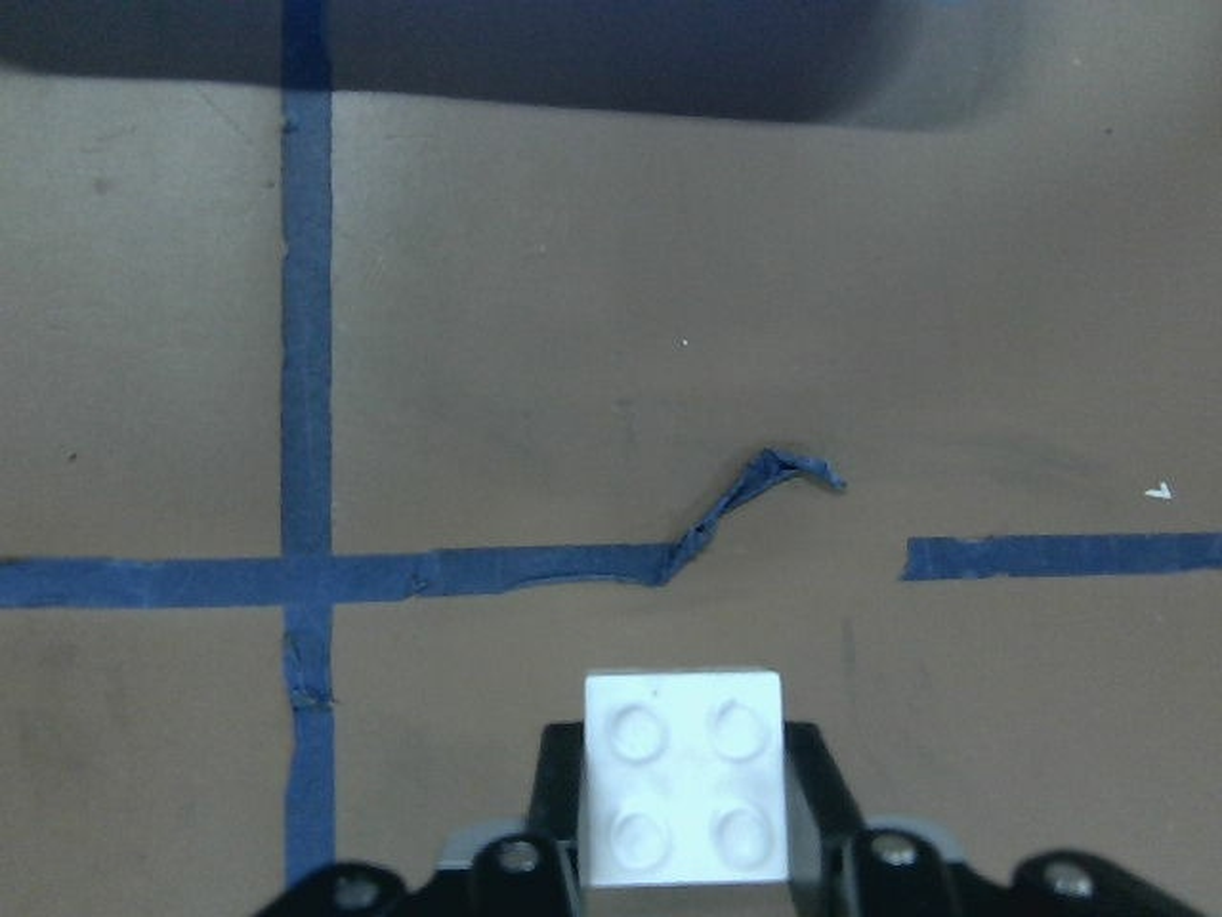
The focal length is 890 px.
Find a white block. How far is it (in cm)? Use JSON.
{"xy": [684, 746], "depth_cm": 14.1}
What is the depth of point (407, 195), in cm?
19.3
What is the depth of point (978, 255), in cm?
21.5
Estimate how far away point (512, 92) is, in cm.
19.8
